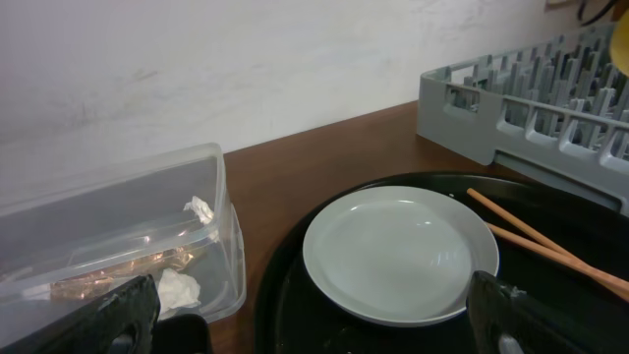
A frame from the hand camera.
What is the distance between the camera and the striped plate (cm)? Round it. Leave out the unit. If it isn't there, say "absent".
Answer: absent
What is the direct line distance between the plate at x=399, y=253 and the surface at x=104, y=284 (cm)? Round it. Leave out the unit. If it isn't there, say "absent".
Answer: 30
